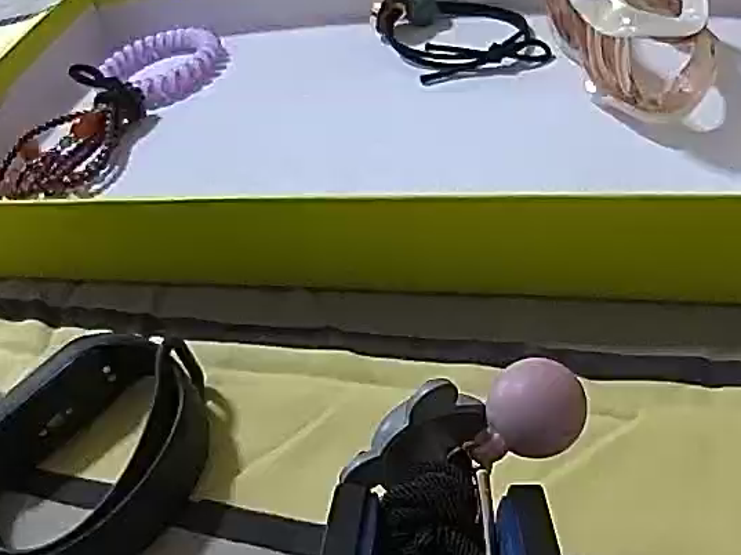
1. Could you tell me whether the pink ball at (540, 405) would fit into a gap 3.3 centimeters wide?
Yes
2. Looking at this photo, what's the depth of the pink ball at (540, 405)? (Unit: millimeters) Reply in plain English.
The pink ball at (540, 405) appears at a camera distance of 120 millimeters.
